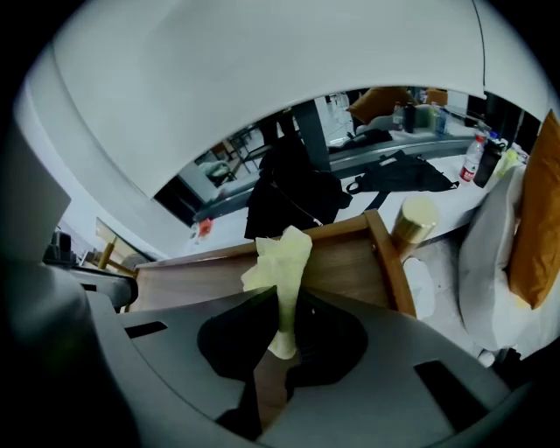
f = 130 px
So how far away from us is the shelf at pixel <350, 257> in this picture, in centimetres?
10.1 centimetres.
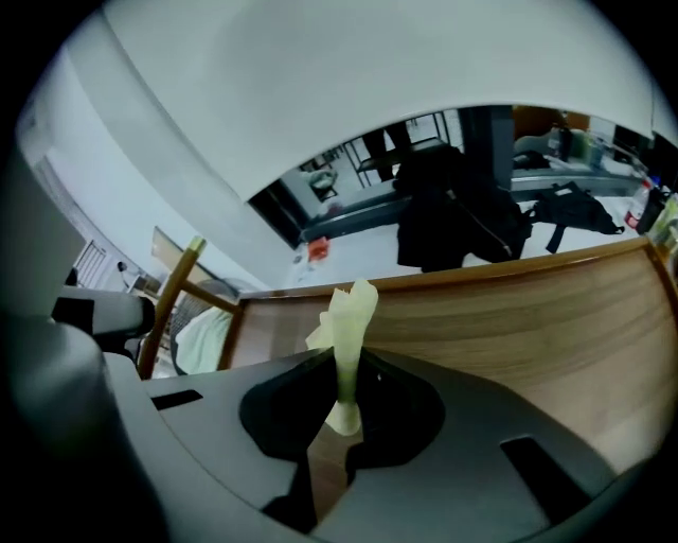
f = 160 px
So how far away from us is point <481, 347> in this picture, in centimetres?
9.2 centimetres.
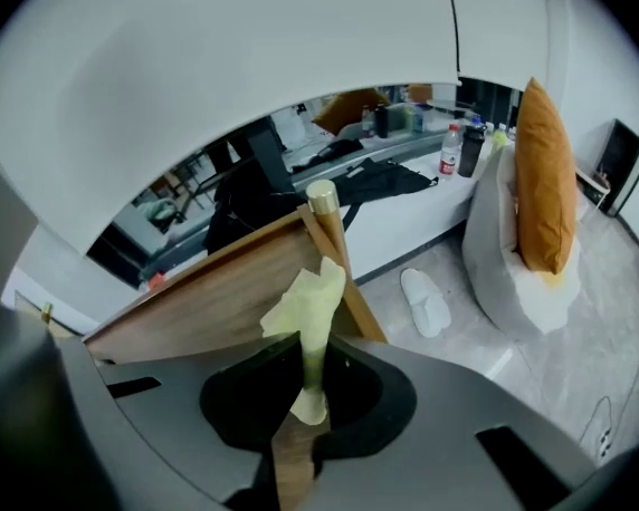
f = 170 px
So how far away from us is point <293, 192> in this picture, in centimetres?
58.6 centimetres.
